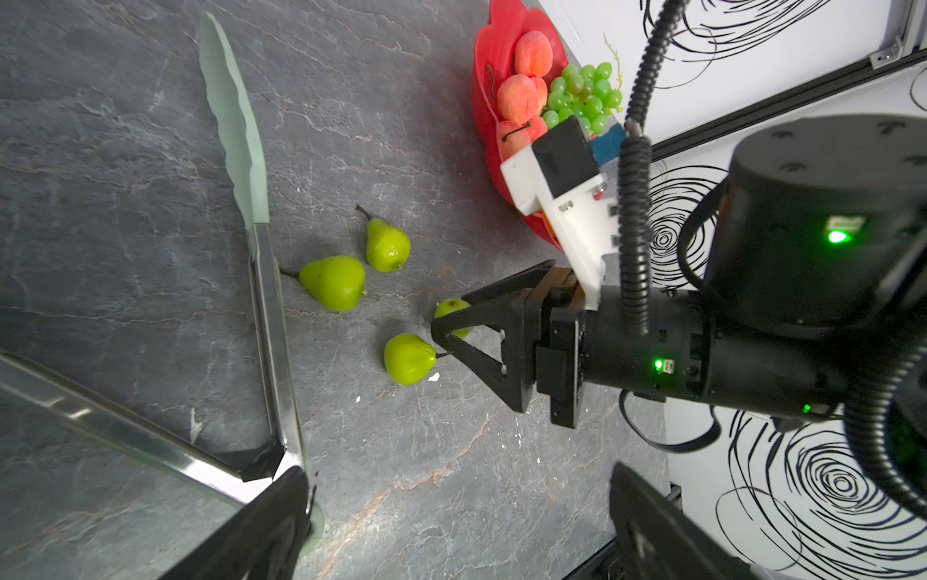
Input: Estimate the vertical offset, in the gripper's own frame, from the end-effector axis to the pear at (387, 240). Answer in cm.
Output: up 2.2 cm
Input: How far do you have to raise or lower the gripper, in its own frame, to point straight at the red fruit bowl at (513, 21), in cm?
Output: up 17.1 cm
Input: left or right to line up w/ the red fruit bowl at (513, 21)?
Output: right
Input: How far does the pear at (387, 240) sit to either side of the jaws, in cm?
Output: left 4.6 cm
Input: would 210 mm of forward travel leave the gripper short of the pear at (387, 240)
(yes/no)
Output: no
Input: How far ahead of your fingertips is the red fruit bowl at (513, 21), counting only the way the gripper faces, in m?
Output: 0.353 m
